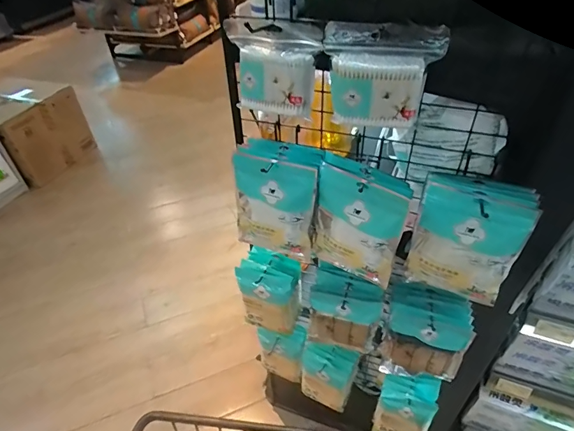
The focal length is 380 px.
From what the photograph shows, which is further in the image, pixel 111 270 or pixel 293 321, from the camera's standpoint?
pixel 111 270

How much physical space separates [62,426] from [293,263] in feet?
3.542

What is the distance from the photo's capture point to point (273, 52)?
0.481 m

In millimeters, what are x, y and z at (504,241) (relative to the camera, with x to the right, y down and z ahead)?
(276, 34, 488)

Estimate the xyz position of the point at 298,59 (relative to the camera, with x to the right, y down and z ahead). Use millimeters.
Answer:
(15, -192, 474)

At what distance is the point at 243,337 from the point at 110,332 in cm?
54.3

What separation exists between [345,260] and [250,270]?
8.36 inches

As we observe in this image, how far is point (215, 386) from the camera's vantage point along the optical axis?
1.349m

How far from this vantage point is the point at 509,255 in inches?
19.67

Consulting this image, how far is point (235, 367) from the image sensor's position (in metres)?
1.384

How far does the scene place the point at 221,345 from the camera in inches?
57.14

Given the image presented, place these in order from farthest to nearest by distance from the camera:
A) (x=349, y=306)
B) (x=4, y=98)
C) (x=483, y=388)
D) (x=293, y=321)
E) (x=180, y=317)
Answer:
(x=4, y=98), (x=180, y=317), (x=483, y=388), (x=293, y=321), (x=349, y=306)

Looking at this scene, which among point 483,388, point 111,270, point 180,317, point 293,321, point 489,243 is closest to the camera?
point 489,243

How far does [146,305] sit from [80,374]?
341 millimetres

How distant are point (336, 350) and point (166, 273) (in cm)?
122.2

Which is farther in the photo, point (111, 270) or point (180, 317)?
point (111, 270)

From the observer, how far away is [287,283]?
2.282 feet

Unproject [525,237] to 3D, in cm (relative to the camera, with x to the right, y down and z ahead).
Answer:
(29.6, 2.7, 47.7)

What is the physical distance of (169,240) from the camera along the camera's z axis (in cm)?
207.0

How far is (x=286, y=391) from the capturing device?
1.231m

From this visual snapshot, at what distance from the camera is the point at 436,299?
65.6cm

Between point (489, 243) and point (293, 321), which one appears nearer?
point (489, 243)

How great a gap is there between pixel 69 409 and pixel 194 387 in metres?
0.416
